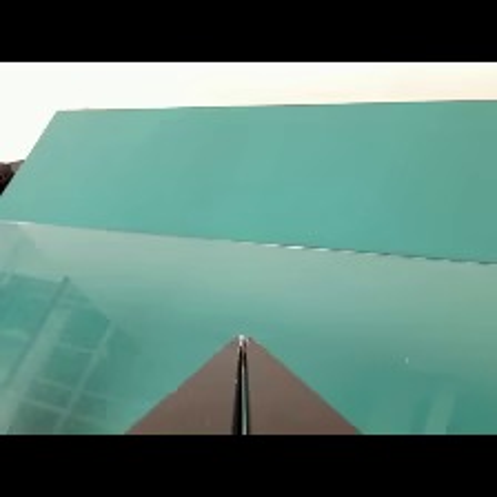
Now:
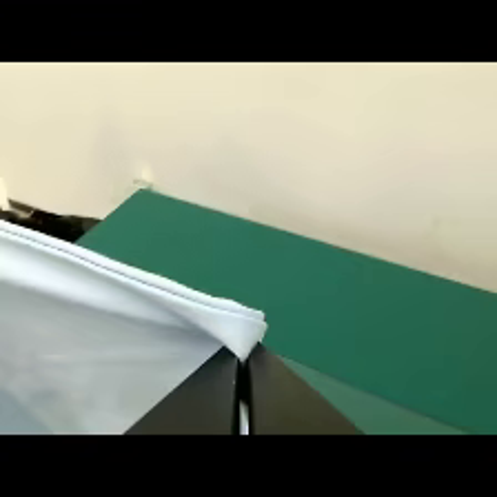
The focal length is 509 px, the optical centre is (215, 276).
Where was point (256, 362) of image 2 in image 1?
on the gripper
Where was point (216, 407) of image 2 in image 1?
on the gripper
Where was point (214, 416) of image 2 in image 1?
on the gripper
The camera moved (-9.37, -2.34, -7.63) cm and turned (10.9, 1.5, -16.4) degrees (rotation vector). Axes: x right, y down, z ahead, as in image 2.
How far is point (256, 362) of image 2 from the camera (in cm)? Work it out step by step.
In image 1: it moves with the camera, so can't triangulate
Depth by eye ≈ 14.6 cm
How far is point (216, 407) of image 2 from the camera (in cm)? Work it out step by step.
In image 1: it moves with the camera, so can't triangulate
Depth by eye ≈ 11.6 cm
